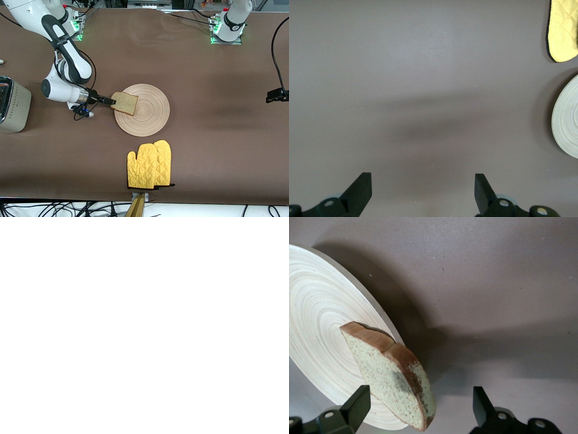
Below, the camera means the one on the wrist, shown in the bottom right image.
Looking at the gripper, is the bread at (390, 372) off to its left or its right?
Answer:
Left.
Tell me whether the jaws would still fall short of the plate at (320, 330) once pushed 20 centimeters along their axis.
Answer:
No.
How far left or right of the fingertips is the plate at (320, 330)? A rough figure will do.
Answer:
Left: 0.17 meters.
